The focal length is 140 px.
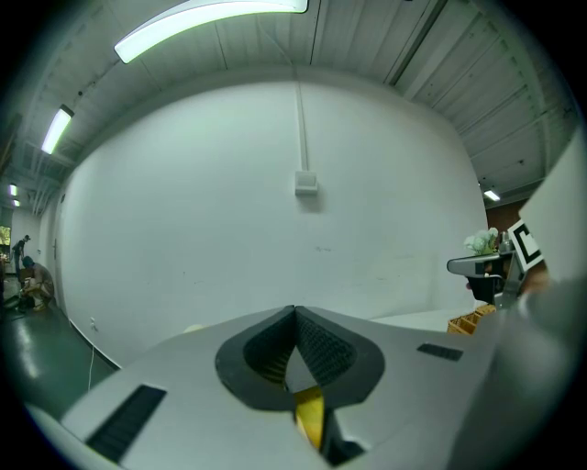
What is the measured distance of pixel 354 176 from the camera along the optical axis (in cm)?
59.7

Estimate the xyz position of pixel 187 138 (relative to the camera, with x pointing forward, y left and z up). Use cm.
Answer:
(59.8, 62.6, 57.9)

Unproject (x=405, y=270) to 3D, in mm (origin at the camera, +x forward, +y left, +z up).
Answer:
(556, -545, -167)

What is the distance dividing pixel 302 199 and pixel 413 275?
2.182 feet

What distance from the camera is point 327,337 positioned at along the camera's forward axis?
0.07 m

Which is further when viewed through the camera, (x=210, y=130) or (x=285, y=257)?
(x=210, y=130)

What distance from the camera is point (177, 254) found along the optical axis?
52.5cm

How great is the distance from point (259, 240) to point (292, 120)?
2.179 ft

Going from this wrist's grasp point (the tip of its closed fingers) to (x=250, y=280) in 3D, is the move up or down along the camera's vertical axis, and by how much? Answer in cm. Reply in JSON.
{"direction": "down", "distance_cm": 12.4}

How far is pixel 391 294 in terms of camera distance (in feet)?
1.77

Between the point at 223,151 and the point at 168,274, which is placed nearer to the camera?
the point at 168,274

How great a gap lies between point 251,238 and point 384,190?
665 mm

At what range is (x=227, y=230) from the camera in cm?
54.5

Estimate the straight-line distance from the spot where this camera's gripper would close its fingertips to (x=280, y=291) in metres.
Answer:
0.45

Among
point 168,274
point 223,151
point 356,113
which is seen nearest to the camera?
point 168,274

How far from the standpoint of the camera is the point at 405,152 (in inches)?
25.22

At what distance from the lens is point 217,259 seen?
0.53m

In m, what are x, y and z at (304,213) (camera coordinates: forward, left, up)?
(0.565, -0.043, 0.093)

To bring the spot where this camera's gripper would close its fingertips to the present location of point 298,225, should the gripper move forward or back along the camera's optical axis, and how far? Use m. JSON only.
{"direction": "forward", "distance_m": 0.449}

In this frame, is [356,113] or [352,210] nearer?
[352,210]

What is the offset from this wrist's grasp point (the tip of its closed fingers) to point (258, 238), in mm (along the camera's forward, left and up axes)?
(436, 150, 44)

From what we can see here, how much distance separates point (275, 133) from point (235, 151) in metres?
0.22

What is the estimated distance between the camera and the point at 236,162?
1.915 feet

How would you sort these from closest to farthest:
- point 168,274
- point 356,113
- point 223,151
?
1. point 168,274
2. point 223,151
3. point 356,113

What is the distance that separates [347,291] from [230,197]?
638 mm

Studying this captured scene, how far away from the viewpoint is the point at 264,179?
1.893 ft

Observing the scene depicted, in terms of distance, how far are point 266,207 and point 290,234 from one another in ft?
0.50
